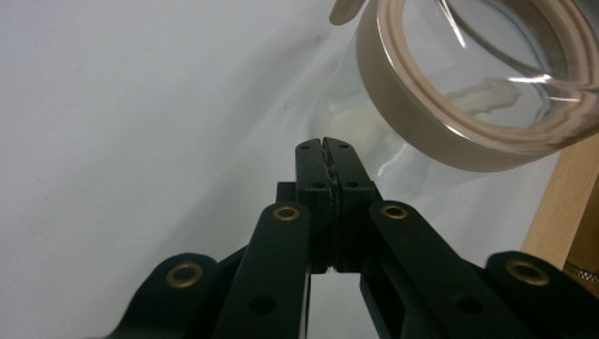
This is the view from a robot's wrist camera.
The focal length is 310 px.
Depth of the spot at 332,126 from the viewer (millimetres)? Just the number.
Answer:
182
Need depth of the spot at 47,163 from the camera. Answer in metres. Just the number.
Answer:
0.146
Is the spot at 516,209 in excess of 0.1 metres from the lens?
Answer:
yes
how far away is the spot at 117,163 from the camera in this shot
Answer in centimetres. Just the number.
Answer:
15.2
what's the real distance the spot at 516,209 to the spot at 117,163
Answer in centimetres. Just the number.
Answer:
23.2
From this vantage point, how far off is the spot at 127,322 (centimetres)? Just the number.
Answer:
4.8
